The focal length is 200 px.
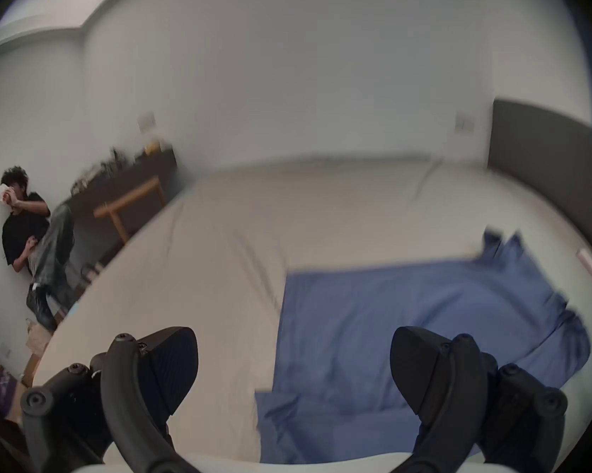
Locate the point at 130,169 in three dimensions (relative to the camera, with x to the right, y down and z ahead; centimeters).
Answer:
(-93.2, -37.9, 83.9)

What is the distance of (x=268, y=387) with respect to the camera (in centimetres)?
23.5

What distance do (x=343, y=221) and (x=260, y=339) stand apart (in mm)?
387

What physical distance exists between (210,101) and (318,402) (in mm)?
1432

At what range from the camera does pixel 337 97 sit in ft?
3.089

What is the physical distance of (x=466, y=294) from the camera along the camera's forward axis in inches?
11.66

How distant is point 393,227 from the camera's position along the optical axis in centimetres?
51.1

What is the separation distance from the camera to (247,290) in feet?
1.296

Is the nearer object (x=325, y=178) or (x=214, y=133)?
(x=325, y=178)

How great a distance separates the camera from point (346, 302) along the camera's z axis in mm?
345

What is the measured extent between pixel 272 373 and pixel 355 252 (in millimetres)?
309

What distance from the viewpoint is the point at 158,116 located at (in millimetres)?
1037

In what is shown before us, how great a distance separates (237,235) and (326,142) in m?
0.854

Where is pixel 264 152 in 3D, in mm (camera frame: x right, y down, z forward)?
(-196, -525, 1177)

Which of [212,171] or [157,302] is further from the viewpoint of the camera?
[212,171]

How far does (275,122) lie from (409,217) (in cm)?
93.2

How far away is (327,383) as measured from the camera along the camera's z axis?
0.763 feet

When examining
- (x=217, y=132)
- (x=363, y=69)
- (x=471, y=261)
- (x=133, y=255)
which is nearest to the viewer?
(x=471, y=261)

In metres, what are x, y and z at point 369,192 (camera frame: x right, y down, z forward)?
(0.268, -0.160, 0.694)

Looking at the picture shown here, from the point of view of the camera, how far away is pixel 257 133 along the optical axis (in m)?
1.109

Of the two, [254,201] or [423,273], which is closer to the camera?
[423,273]

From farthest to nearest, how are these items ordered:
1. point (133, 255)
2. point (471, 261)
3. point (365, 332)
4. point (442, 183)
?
point (442, 183)
point (133, 255)
point (471, 261)
point (365, 332)

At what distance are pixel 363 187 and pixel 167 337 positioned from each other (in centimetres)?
78.0
